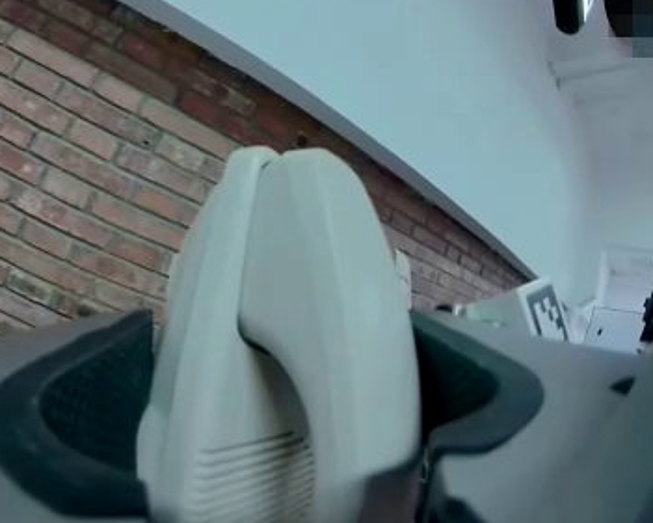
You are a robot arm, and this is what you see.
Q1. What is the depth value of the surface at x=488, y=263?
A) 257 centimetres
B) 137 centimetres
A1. B

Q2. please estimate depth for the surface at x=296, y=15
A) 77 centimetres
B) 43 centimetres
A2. B

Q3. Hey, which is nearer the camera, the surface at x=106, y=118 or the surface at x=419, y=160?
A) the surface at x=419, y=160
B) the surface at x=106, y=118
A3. B

